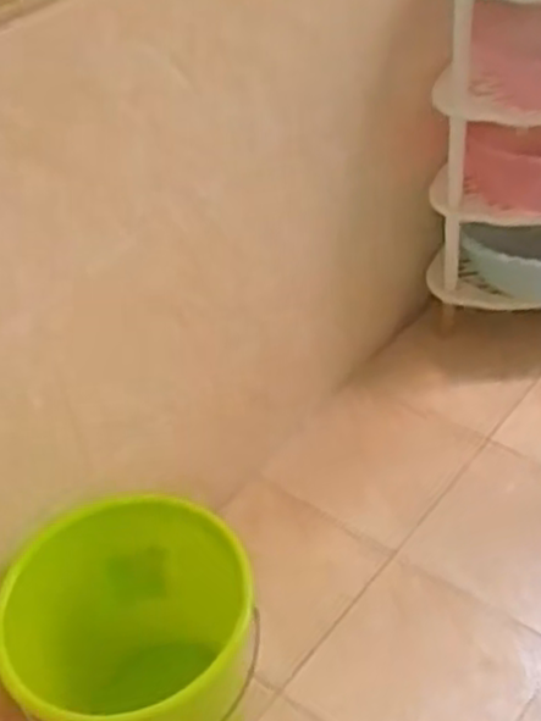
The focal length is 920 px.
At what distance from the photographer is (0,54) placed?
0.939 m

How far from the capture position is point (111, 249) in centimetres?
117.8

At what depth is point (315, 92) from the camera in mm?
1396

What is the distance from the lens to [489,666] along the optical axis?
4.355 feet

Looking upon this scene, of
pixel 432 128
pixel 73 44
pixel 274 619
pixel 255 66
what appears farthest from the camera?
pixel 432 128

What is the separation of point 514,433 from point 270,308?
54.5cm

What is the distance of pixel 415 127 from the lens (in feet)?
5.179

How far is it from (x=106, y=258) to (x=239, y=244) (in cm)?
21.1

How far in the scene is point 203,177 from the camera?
1233 millimetres

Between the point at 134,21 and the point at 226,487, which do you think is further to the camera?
the point at 226,487

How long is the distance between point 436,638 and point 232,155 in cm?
77.2

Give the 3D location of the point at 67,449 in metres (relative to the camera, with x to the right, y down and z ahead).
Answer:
(-0.271, 0.120, 1.240)

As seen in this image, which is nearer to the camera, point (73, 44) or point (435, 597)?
point (73, 44)

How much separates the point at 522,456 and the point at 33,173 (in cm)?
101.1

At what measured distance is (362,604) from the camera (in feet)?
4.714

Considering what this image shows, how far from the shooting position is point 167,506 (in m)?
1.220

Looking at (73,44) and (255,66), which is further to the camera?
(255,66)

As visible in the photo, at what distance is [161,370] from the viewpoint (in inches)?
51.53

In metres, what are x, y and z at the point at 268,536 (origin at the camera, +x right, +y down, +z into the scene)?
(-0.004, 0.290, 1.505)

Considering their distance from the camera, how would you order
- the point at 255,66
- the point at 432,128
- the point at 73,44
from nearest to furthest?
the point at 73,44 < the point at 255,66 < the point at 432,128

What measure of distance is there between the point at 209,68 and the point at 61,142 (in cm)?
25.1

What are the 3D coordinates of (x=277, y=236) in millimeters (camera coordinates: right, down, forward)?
(11, -181, 1352)

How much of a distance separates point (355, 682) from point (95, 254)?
0.714 m
